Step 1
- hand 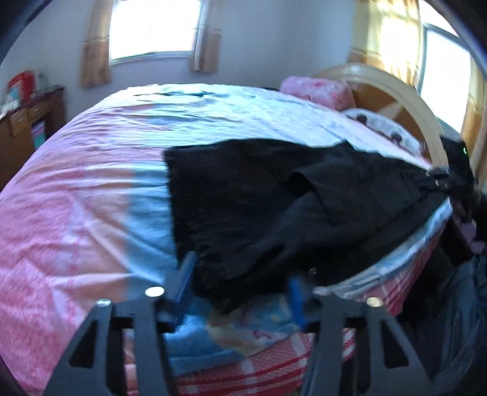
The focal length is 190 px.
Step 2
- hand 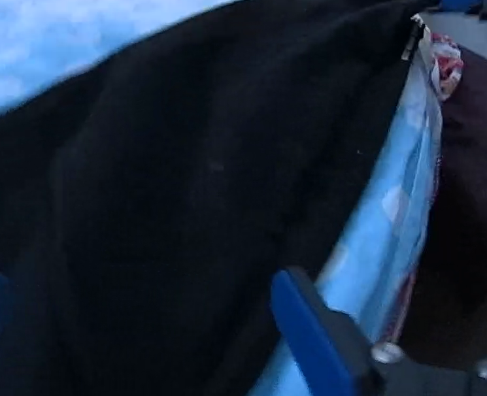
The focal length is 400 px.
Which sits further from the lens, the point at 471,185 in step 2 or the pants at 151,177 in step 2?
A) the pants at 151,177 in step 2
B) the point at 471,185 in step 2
B
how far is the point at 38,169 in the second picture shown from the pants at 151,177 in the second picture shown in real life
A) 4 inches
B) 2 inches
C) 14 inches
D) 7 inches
B
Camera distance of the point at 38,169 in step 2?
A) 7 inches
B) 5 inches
A
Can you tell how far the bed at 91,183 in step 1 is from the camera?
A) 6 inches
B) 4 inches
A
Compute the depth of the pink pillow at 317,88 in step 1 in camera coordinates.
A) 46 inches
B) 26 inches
A
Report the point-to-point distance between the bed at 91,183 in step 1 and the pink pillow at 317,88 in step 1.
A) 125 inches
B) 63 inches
B
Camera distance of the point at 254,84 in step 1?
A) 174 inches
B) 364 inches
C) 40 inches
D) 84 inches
D
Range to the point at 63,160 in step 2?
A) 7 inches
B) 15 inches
A
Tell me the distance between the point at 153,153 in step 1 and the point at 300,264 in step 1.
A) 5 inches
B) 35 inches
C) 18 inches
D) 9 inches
D
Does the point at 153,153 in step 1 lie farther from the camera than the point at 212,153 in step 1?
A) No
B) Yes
B
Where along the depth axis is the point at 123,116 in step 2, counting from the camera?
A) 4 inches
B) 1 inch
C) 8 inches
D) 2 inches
C
